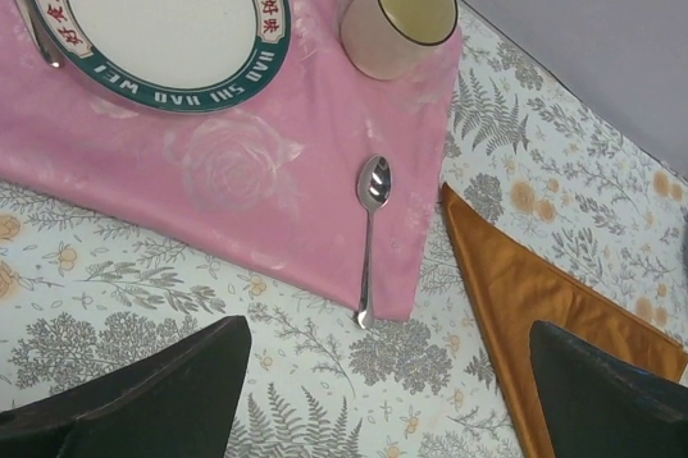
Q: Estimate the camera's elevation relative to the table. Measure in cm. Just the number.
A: 44.2
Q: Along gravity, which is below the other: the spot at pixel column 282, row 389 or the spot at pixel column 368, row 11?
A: spot at pixel column 282, row 389
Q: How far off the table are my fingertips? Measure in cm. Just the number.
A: 31.0
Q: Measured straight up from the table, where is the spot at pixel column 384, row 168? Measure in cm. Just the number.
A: 2.0
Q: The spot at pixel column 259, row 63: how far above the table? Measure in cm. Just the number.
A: 1.7
